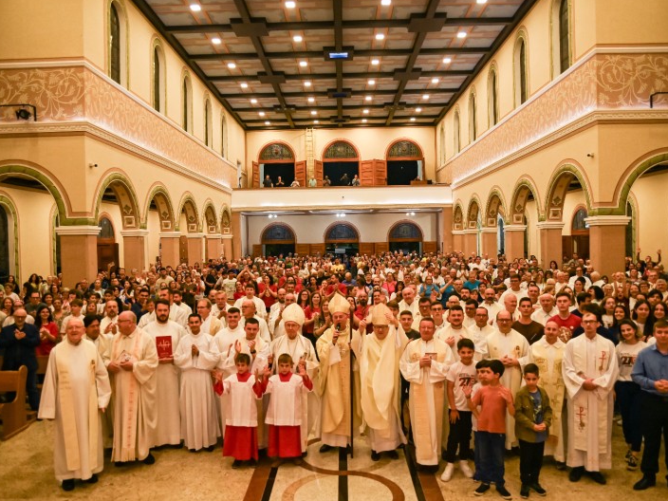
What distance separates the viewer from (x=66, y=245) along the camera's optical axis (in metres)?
11.9

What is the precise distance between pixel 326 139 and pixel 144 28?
15.5m

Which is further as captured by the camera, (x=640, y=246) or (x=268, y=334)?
(x=640, y=246)

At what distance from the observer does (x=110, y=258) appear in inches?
803

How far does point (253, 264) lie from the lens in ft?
70.7

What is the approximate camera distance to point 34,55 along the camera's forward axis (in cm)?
1184

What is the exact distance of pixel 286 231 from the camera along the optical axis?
102 ft

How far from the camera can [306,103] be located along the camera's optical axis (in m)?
26.0

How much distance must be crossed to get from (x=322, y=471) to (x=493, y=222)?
1620cm

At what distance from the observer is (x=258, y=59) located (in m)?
20.0

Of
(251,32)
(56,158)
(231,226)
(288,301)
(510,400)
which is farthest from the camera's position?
(231,226)

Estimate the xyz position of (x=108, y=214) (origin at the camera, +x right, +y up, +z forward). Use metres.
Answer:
(-9.06, 1.43, 21.09)

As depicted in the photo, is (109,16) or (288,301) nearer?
(288,301)

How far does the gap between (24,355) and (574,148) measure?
12.1m

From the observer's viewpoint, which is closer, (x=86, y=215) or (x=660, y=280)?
(x=660, y=280)

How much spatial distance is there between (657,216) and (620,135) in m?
7.23

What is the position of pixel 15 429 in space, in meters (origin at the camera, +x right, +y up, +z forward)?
(-4.25, -2.39, 6.99)

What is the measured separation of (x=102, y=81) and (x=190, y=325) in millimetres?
8816

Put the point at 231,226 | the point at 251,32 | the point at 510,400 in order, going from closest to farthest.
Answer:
the point at 510,400 < the point at 251,32 < the point at 231,226

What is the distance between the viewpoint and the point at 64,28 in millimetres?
11830

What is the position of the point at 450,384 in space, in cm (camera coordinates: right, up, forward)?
(124, -144, 558)

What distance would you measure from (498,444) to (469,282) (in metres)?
6.75

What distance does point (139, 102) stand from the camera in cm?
1477
